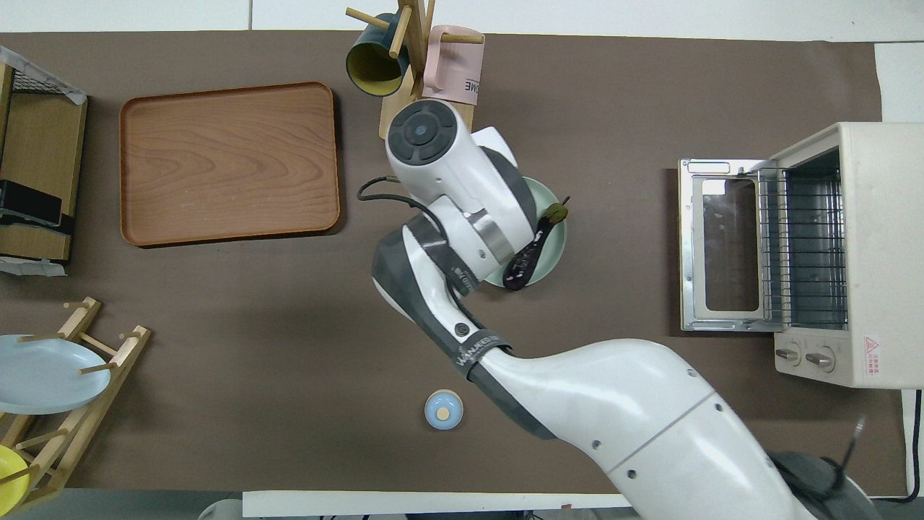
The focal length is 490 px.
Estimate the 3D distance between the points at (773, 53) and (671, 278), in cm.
45.1
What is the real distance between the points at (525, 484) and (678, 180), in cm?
57.1
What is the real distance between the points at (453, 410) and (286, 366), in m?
0.293
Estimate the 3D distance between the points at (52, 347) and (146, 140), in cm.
37.2
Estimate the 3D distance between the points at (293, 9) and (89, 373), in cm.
69.5
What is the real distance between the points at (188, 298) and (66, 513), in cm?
129.7
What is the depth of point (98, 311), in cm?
83.9
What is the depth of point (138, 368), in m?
0.829
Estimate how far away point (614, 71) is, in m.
0.885
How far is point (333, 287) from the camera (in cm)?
84.7
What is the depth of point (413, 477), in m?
0.816
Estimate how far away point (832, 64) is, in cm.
88.6
